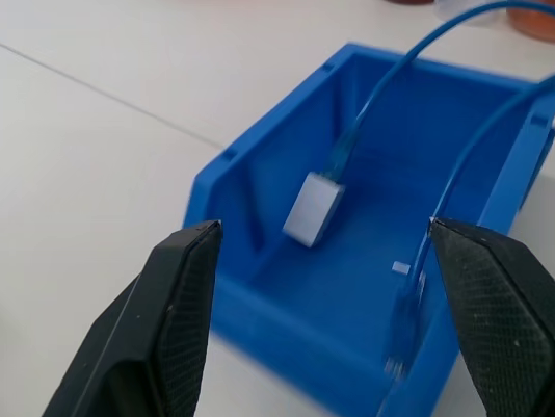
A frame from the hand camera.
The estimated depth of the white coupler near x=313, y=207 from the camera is 8.9 inches.
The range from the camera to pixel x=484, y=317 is 3.0 inches.
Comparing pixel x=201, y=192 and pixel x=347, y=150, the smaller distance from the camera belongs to pixel x=201, y=192.
